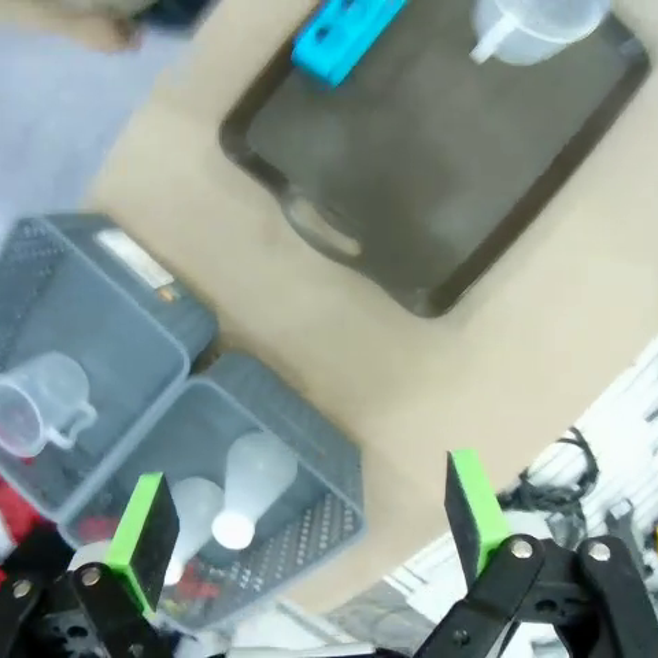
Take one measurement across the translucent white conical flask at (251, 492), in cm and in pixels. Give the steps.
Real size ≈ 6.1 cm
Opposite edges: (225, 474), (271, 506)
Size in pixels = √((271 - 225)² + (506 - 474)²) = 56 px
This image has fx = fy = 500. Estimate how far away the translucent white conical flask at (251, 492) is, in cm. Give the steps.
Depth = focal length × real size / size in pixels = 500 × 6.1 / 56 = 54.5 cm
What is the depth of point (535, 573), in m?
0.080
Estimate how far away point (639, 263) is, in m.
0.421
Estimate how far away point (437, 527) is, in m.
0.569
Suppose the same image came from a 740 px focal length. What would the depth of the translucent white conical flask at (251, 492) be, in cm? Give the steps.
Depth = focal length × real size / size in pixels = 740 × 6.1 / 56 = 80.6 cm
